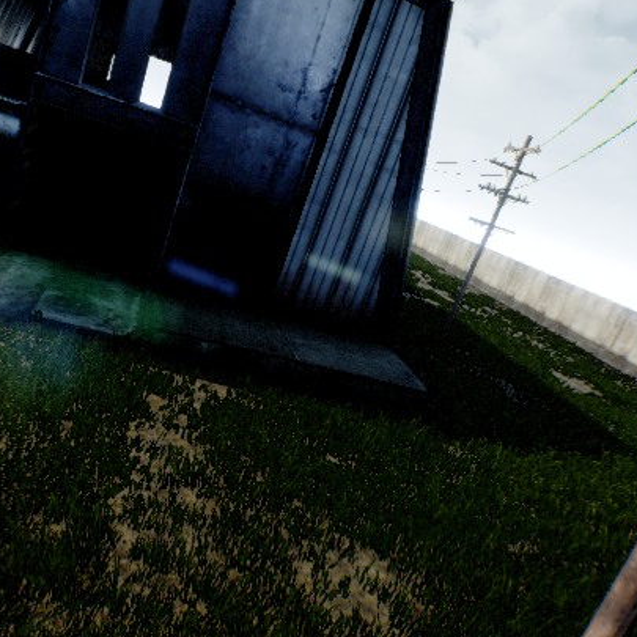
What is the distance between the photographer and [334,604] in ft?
23.5

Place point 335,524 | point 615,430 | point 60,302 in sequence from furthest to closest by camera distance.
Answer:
point 615,430
point 60,302
point 335,524

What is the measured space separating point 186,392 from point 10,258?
6850mm

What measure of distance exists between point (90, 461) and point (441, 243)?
4961cm

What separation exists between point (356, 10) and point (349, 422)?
11.7 meters

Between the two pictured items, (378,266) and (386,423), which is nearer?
(386,423)

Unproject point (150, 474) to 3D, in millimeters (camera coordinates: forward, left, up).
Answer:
(8462, 2838, -2561)

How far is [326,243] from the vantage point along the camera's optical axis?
16.7 meters

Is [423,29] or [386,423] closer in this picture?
[386,423]

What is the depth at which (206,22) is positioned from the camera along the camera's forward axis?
520 inches

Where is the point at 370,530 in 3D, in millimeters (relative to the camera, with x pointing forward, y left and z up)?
(9198, -846, -3615)

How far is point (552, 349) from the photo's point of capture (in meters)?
31.9

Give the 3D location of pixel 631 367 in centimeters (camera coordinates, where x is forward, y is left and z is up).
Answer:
(3177, -1827, -266)

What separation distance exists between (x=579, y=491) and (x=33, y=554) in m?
12.6

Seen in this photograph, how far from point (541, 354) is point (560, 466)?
1505 centimetres

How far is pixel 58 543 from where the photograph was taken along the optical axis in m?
6.40

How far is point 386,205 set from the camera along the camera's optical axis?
54.8 feet

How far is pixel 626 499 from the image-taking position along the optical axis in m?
14.5

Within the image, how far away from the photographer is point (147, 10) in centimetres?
1272

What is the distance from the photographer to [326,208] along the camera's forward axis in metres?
16.2

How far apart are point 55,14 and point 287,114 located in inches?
269

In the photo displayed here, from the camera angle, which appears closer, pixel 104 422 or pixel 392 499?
pixel 104 422

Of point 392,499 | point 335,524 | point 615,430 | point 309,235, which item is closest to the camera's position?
point 335,524
